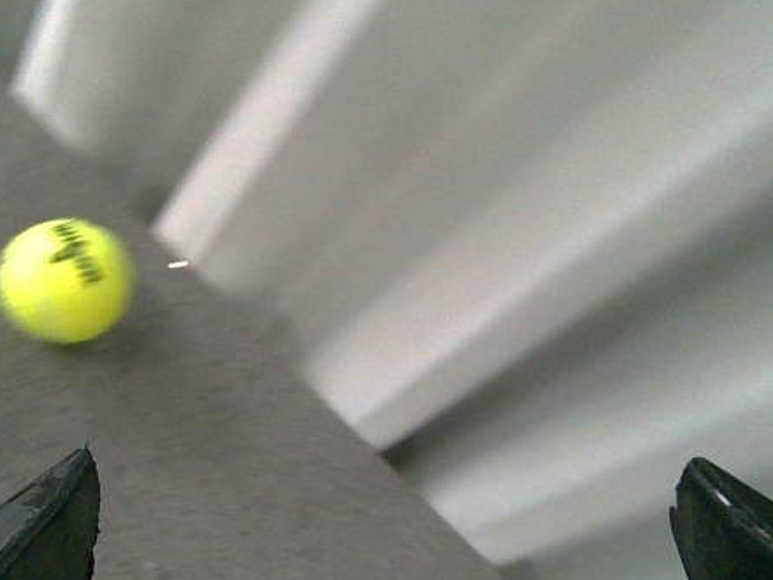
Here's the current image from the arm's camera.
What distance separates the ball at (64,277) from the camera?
About 361 millimeters
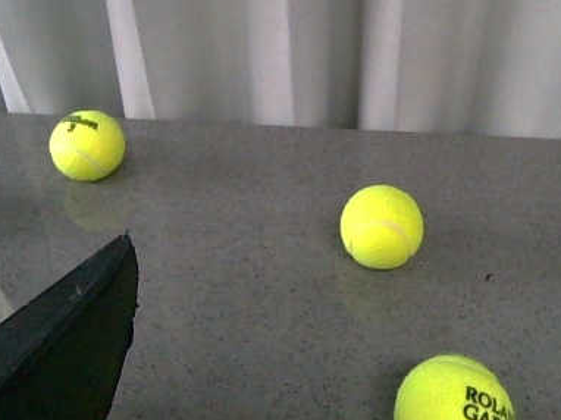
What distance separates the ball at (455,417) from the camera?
About 304 millimeters
